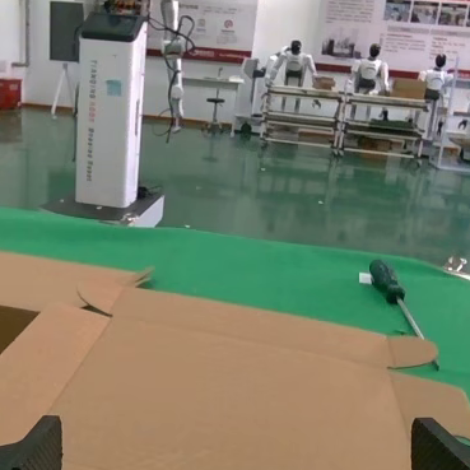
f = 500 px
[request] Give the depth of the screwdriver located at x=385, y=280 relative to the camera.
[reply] 649 mm.
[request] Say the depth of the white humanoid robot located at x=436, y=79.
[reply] 6165 mm.
